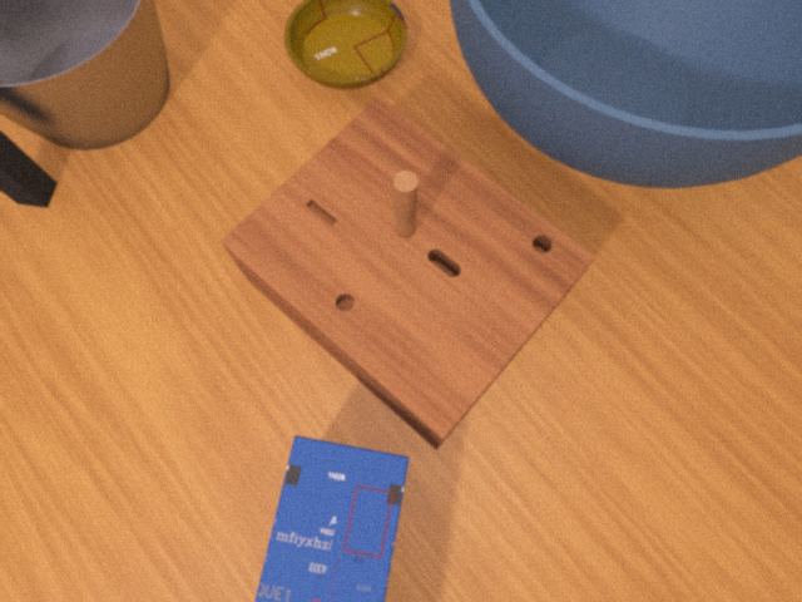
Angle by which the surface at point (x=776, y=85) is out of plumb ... 44°
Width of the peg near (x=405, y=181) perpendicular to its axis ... 0.010 m
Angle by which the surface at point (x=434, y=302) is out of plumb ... 90°
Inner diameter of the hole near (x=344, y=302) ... 0.008 m
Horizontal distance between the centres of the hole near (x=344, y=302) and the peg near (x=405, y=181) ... 0.045 m
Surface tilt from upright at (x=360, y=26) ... 90°
